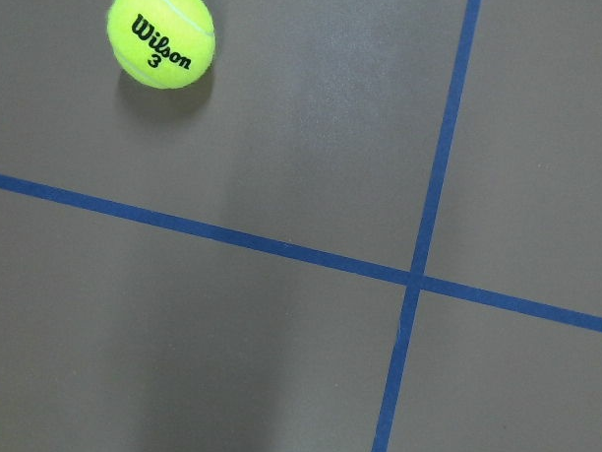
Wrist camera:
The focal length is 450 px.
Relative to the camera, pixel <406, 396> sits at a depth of 31.6 cm.
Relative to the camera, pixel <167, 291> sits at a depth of 32.2 cm.
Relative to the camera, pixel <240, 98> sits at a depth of 33.6 cm.
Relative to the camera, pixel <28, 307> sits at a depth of 31.9 cm.
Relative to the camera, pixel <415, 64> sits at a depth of 34.0 cm.
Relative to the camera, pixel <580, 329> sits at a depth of 32.3 cm.
